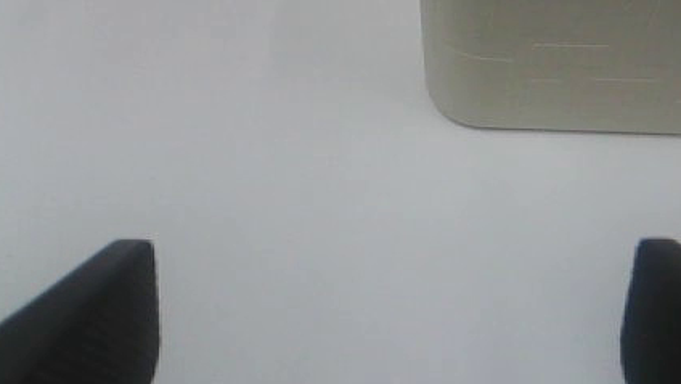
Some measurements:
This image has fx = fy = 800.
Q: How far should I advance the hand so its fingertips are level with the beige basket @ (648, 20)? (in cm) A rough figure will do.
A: 24 cm
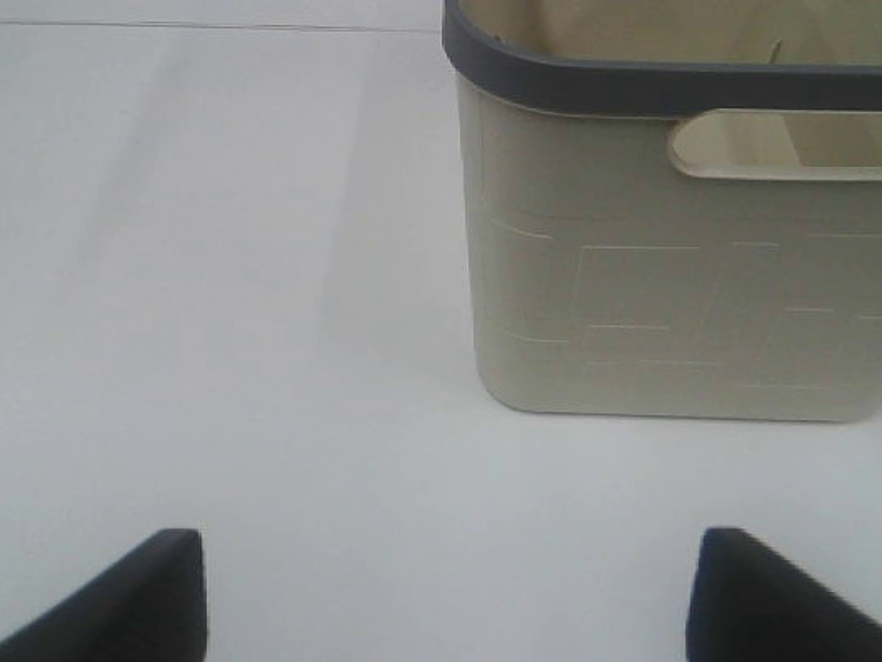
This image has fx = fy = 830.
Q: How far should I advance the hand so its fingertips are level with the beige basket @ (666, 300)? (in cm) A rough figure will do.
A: 24 cm
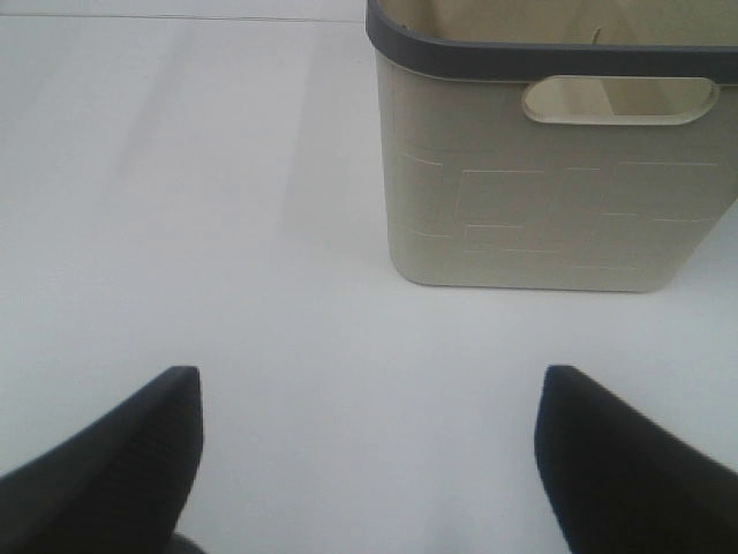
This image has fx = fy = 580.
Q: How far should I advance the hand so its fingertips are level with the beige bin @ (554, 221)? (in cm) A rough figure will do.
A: 24 cm
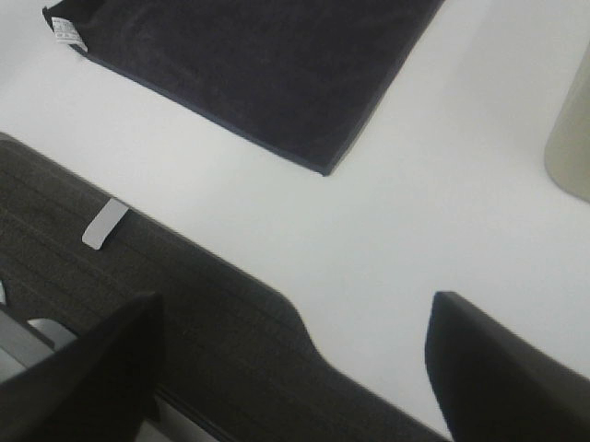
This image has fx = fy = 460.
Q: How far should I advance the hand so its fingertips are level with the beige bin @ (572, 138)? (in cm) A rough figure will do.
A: 21 cm
